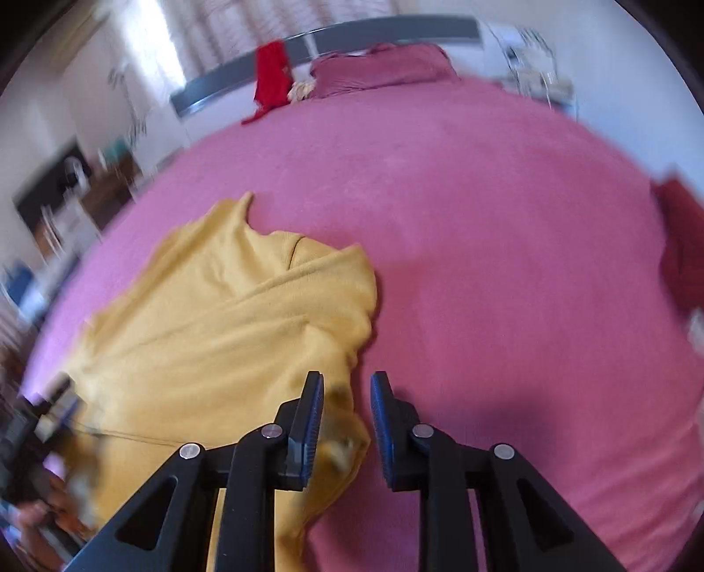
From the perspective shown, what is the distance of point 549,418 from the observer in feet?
0.403

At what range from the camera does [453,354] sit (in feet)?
0.554

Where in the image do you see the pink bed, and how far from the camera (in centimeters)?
(484, 219), 23.6 centimeters

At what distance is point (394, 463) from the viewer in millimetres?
68

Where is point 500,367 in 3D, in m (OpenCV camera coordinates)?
(0.100, 0.042, 0.154)

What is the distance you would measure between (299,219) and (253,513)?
30.5 cm

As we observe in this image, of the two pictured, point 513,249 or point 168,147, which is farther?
point 168,147

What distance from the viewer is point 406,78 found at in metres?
0.881

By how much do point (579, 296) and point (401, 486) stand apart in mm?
209

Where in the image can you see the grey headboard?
[396,31]

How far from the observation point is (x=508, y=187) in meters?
0.260

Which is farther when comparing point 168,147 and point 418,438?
point 168,147

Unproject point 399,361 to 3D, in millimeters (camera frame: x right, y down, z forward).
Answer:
(35, 39, 177)

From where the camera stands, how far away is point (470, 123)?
15.79 inches

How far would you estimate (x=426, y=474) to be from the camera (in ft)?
0.206

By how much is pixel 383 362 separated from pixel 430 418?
5.0cm

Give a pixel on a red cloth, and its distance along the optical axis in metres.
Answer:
(270, 81), 1.025 metres

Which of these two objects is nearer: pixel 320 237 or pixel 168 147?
pixel 320 237

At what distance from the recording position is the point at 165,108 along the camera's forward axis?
1072mm

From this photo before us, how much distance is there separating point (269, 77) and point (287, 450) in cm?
159.5
